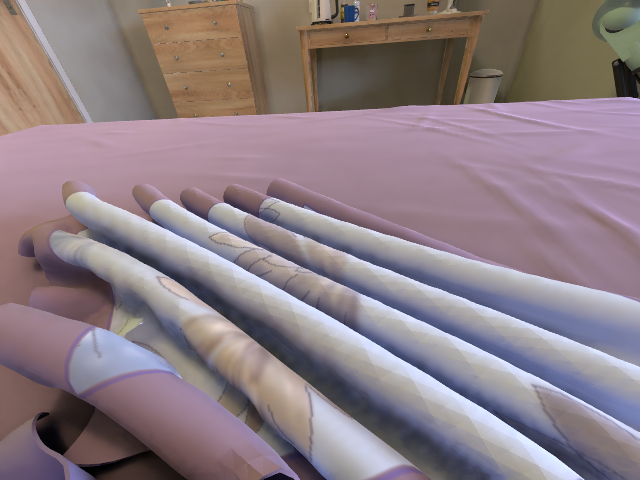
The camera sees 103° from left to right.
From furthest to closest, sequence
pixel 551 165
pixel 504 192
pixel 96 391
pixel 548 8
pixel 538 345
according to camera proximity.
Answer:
pixel 548 8 > pixel 551 165 > pixel 504 192 > pixel 538 345 > pixel 96 391

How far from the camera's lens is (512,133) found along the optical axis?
47.1cm

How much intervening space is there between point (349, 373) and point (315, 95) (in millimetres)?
2867

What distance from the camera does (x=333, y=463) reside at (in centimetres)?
9.1

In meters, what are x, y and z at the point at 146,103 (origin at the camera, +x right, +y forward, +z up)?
(-1.880, 2.778, 1.479)

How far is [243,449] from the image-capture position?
0.084 meters

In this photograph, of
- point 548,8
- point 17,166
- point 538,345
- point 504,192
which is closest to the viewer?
point 538,345

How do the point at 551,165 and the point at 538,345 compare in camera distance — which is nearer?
the point at 538,345

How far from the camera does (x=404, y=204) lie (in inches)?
11.73

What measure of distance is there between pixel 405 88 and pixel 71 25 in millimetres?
2854

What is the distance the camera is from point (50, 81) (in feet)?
6.243

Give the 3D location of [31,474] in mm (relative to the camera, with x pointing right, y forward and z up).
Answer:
(-107, 95, -87)

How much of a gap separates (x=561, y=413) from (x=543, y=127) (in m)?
0.592

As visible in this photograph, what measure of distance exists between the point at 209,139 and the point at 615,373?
66.2 cm

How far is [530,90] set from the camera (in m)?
2.155

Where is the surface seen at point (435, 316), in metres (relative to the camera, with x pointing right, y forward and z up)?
(0.066, 0.146, -0.044)

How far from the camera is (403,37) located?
1840 millimetres

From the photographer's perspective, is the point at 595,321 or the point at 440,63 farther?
the point at 440,63

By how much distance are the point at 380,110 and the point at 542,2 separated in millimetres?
2595

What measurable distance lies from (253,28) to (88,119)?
1.616m

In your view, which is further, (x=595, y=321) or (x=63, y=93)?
(x=63, y=93)

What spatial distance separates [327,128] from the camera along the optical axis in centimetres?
58.3

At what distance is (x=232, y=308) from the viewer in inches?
6.56
